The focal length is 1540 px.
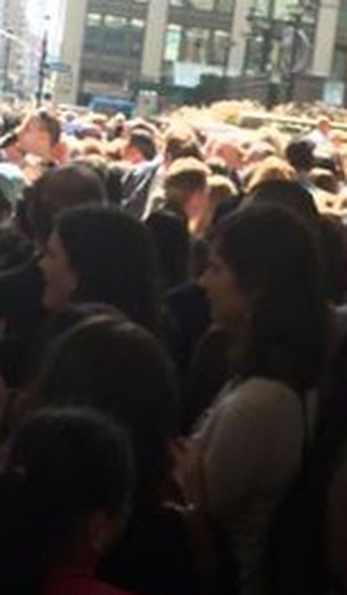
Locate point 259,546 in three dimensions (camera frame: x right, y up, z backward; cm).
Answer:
(22, -62, -389)

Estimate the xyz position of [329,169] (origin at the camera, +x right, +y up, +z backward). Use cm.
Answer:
(109, 89, -1070)

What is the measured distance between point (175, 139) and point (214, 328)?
5488 millimetres

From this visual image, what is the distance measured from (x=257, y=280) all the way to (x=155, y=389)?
3.64 ft

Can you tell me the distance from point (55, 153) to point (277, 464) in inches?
291

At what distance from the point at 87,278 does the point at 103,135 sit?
13028mm

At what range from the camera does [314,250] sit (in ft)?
14.6

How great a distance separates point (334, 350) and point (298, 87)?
6320cm

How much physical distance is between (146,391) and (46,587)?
31.1 inches

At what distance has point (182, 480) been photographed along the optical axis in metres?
3.74

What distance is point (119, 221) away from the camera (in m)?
4.75

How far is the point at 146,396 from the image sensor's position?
327cm

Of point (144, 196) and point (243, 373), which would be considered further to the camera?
point (144, 196)

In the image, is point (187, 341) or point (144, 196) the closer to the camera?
point (187, 341)

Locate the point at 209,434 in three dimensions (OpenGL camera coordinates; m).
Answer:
(0.09, -0.34, -3.88)

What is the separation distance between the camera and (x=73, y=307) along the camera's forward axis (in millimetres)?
4403

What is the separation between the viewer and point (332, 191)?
9.79m

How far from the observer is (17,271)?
5294 millimetres

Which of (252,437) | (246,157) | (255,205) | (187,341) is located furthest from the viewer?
(246,157)

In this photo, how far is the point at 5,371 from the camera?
4628 millimetres

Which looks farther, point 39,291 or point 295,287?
point 39,291

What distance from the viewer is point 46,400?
338 cm

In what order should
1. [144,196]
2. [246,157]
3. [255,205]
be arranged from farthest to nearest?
[246,157] > [144,196] > [255,205]
